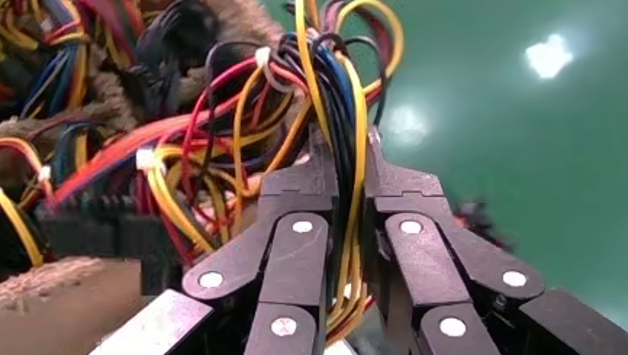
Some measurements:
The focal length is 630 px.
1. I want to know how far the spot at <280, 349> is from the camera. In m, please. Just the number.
0.087
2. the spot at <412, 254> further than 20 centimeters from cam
nope
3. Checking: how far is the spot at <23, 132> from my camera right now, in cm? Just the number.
32.7
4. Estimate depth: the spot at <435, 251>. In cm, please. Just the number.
10.8
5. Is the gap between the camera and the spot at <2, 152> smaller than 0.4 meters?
yep
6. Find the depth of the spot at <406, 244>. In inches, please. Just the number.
4.3
